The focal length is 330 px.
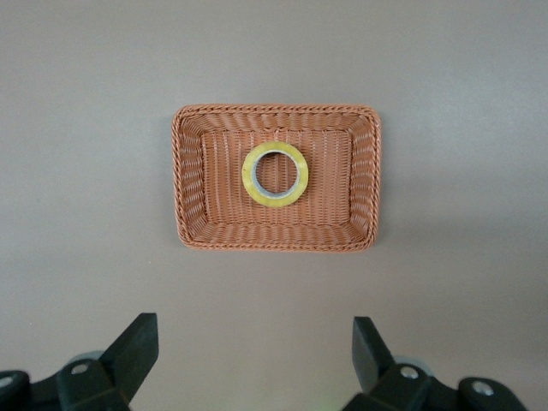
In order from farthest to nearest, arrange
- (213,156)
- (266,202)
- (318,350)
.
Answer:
1. (318,350)
2. (213,156)
3. (266,202)

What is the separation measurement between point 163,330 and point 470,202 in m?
0.64

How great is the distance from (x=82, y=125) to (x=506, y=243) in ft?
2.69

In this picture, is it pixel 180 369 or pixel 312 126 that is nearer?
pixel 312 126

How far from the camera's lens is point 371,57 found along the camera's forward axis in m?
0.58

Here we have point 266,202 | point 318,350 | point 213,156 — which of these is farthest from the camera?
point 318,350

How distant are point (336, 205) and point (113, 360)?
53.2 centimetres

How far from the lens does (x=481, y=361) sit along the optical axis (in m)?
0.65

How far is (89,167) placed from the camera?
625mm

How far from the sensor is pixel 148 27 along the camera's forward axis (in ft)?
1.92

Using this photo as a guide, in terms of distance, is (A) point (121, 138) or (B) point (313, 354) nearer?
(A) point (121, 138)

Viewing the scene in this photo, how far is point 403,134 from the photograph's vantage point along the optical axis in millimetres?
594

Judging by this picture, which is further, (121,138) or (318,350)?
(318,350)

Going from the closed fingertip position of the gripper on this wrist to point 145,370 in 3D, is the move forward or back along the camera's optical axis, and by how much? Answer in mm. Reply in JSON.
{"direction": "back", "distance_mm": 27}

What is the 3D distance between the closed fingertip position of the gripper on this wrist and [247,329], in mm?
530

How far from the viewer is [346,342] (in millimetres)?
656

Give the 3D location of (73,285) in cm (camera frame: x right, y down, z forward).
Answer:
(-40.9, 15.4, 66.2)

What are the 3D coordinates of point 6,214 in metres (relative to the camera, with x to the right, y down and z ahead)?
(-0.530, 0.010, 0.645)

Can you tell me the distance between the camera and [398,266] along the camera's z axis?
2.065ft

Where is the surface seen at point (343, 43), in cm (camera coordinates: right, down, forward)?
(11.7, -28.9, 57.5)

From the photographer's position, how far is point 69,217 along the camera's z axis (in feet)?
2.10

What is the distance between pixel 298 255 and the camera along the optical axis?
63.5cm

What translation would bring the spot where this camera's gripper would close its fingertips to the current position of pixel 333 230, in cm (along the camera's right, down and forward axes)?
(11.4, -2.3, 44.5)

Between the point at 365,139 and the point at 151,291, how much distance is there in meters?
0.50

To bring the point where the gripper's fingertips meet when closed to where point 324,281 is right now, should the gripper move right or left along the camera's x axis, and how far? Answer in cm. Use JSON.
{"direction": "right", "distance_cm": 10.2}

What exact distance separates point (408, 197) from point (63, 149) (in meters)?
0.65

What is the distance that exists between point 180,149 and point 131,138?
12.6cm
